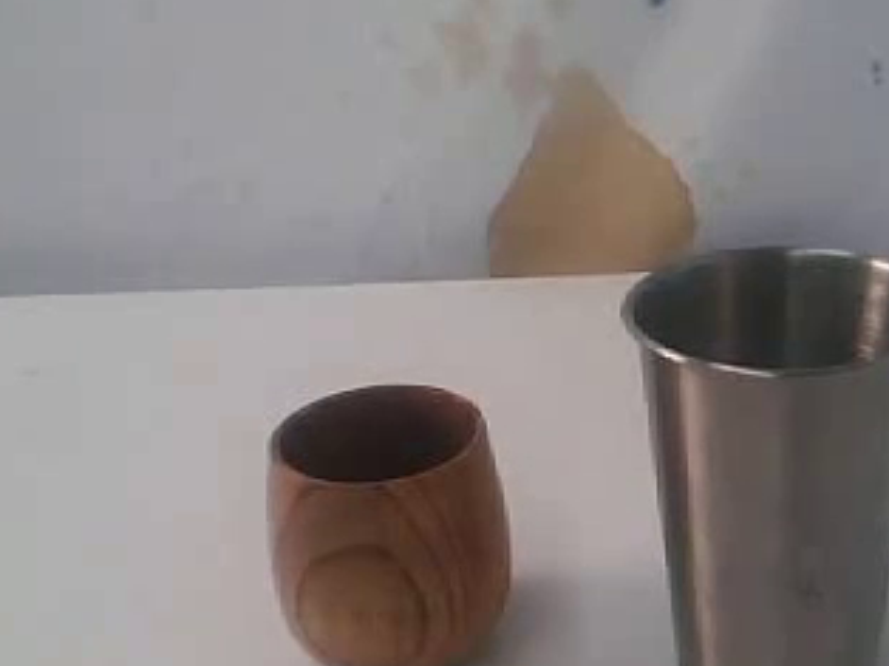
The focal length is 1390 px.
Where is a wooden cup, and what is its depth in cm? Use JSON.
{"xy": [386, 497], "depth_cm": 37.8}
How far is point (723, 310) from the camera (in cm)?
40.0
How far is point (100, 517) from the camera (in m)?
0.519
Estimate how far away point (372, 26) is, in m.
0.671
